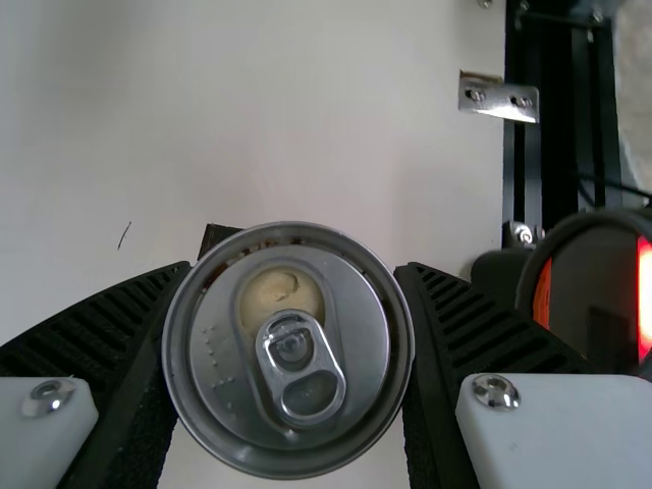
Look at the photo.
distance camera the spot at pixel column 373, row 131 Answer: 0.317 metres
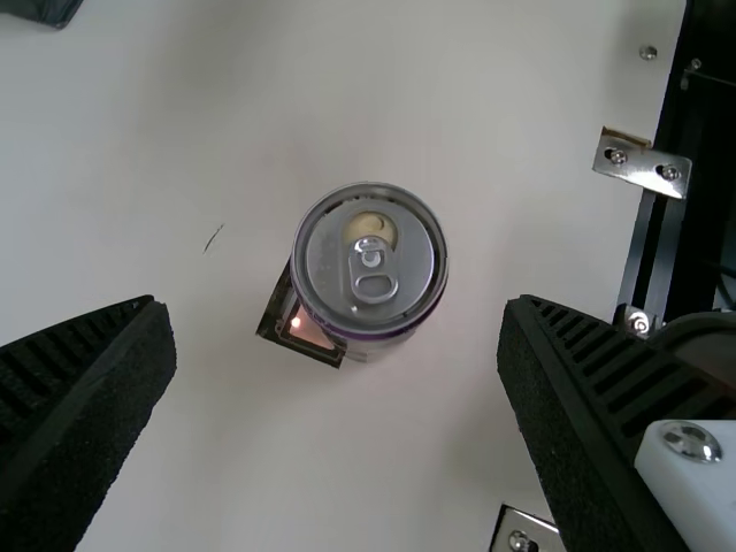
distance camera the spot at pixel column 322, row 144 Answer: 0.331 metres
